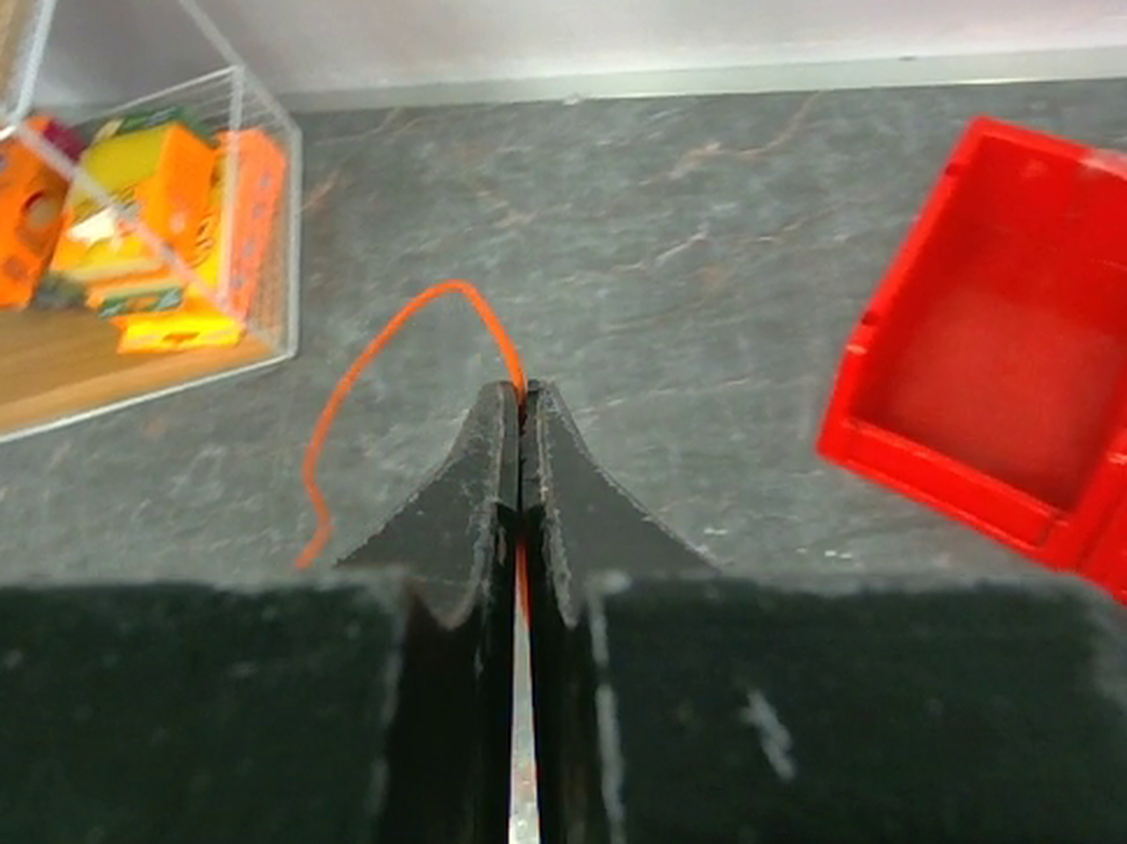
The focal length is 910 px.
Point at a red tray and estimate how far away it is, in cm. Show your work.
Location: (1005, 380)
Opposite edges: (941, 509), (1111, 155)
Size in the image = √((1111 − 941)² + (509 − 155)²) = 393 px
Physical size ≈ 18.1 cm
Depth = focal length × physical size ÷ size in the image = 910 × 18.1 ÷ 393 = 41.9 cm
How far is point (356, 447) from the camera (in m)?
0.56
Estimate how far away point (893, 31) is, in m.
0.57
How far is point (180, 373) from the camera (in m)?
0.62
